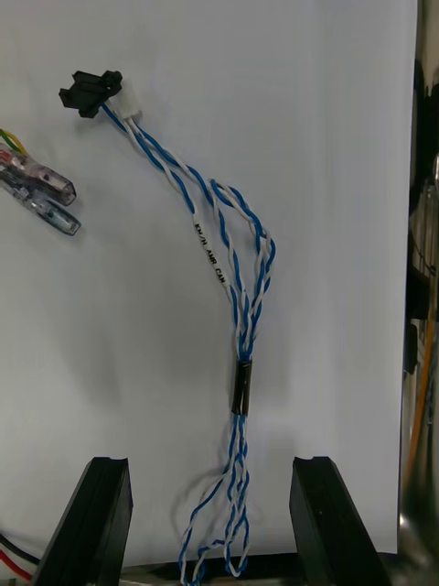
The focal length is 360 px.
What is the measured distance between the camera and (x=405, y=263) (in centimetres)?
10.9

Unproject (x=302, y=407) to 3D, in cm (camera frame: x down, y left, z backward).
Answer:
(3.9, -3.1, -12.4)

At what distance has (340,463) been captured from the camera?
0.429 ft

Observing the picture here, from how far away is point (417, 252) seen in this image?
0.353 ft

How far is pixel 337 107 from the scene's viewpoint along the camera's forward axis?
96 mm

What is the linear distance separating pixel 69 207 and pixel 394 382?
0.385 feet

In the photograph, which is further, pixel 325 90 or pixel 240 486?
pixel 240 486

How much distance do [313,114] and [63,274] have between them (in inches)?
3.32

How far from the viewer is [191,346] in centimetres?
11.6

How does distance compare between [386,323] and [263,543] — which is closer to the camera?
[386,323]

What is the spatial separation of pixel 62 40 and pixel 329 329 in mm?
109

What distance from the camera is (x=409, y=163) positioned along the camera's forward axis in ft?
0.33

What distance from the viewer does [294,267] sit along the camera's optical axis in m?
0.11

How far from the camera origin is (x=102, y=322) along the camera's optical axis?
113 mm

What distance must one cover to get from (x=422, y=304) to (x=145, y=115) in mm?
99

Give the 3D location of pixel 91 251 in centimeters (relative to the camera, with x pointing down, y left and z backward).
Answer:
(-1.2, 3.6, -10.7)

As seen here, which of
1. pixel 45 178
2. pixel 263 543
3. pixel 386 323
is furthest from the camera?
pixel 263 543

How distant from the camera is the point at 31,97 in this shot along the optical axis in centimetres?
9.4

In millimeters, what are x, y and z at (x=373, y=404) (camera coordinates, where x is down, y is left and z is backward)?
(38, -56, -123)

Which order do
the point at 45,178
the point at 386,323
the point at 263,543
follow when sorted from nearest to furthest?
1. the point at 45,178
2. the point at 386,323
3. the point at 263,543

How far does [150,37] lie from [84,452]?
13.1 cm
